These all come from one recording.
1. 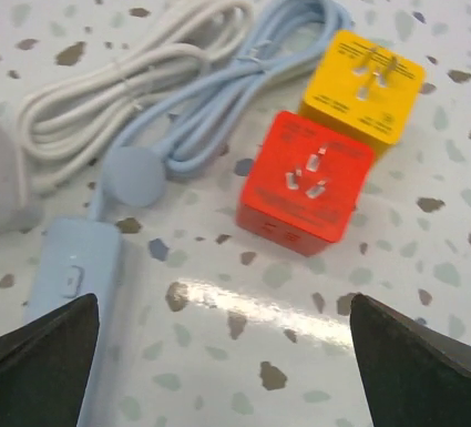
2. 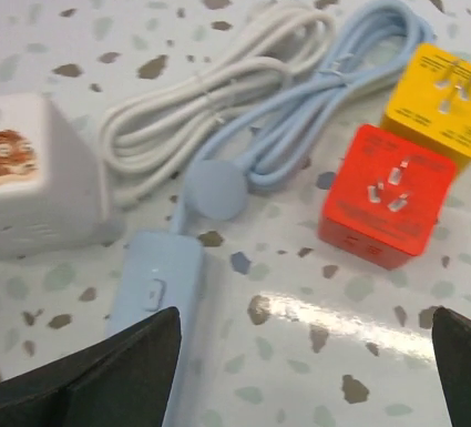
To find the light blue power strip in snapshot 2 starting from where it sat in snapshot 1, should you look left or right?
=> right
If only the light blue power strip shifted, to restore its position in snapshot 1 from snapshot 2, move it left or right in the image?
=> left
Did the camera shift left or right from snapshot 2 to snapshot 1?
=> right
